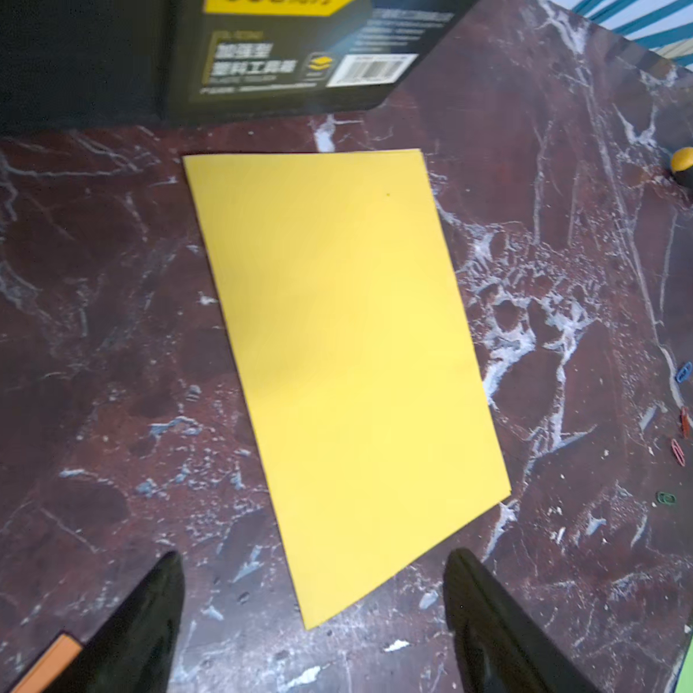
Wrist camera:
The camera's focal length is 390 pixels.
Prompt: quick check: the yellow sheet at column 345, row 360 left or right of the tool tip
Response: Right

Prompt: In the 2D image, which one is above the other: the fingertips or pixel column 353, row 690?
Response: The fingertips

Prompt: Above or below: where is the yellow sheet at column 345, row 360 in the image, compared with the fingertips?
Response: Above

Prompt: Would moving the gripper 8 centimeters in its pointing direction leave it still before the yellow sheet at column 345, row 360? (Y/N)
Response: Y

